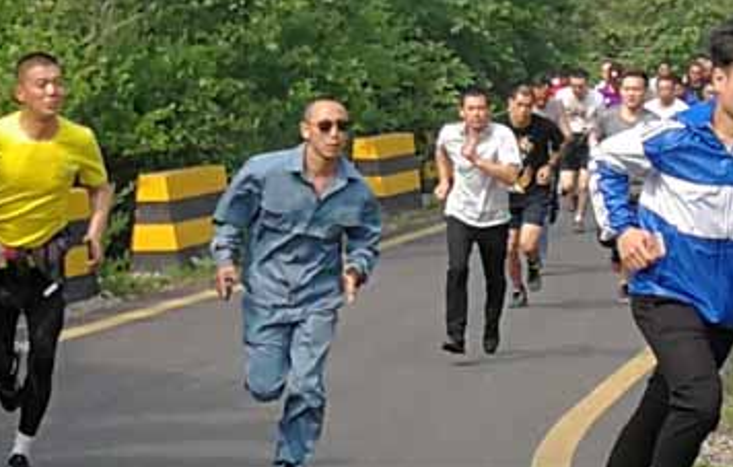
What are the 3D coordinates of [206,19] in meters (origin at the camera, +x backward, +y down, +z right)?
(-23.83, -2.15, -1.60)

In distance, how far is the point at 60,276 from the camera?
10.5 m

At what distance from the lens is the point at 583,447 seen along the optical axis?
37.6 ft

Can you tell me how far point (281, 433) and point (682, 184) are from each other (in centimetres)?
259

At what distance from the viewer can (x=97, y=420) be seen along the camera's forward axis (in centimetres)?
1194

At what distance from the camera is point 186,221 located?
20.0 meters

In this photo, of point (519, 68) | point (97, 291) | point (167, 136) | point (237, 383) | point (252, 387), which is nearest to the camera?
point (252, 387)

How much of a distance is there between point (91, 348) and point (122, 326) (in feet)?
4.06

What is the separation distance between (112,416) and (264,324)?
227cm

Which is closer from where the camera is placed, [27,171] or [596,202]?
[596,202]

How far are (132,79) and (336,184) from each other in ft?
38.8

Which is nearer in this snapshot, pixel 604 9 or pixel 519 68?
pixel 519 68

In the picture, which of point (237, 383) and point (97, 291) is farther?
point (97, 291)

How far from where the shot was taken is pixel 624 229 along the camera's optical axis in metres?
8.15

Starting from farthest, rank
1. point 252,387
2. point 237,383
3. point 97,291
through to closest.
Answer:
point 97,291 → point 237,383 → point 252,387

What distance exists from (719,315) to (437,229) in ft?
59.0

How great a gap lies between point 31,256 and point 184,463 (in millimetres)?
1182

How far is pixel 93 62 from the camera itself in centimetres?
2110

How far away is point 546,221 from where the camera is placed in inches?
715

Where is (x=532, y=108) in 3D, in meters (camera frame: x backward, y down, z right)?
(-17.83, -0.94, 1.25)

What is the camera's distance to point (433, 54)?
3219 centimetres

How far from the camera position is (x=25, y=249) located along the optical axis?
34.1 ft

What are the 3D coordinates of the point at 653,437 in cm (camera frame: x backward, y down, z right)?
(-837, 72, 101)
